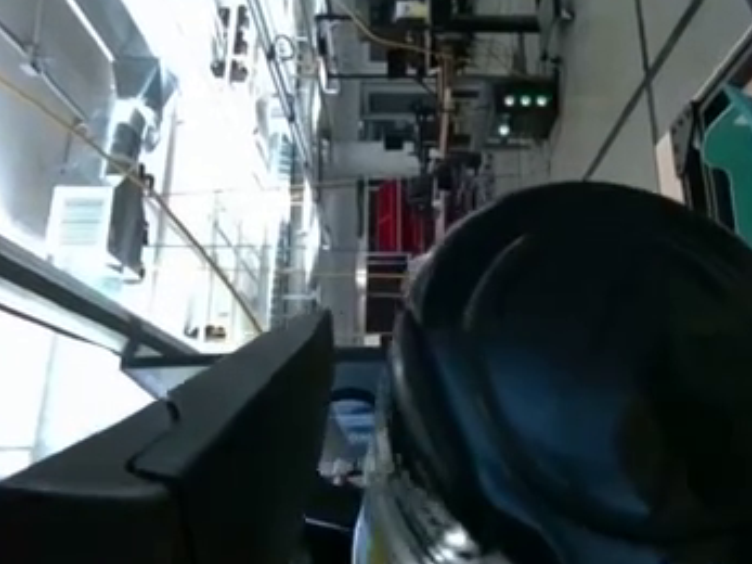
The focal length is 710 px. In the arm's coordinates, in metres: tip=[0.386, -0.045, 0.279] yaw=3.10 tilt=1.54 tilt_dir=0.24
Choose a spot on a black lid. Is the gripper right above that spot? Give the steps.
Black lid: pixel (620, 369)
Going straight down, the gripper lands: right of the image
Gap right in the image: about 0.030 m (as if seen from straight overhead; perspective puts the point's pixel left of the landing spot)
Gap up in the image: about 0.028 m
Image right, in the arm's axes = (cos(yaw), sin(yaw)) = (cos(3.10), sin(3.10)) = (-0.999, 0.042)
Image up, in the arm's axes = (-sin(yaw), cos(yaw)) = (-0.042, -0.999)
Move = gap right * image right + gap up * image up = 0.030 * (-0.999, 0.042) + 0.028 * (-0.042, -0.999) = (-0.031, -0.027) m
New position = tip + move = (0.386, -0.045) + (-0.031, -0.027) = (0.355, -0.072) m
Distance to move = sqrt((-0.031)^2 + (-0.027)^2) = 0.041 m
Lined up (within 0.02 m)? 0.041 >= 0.02, so no
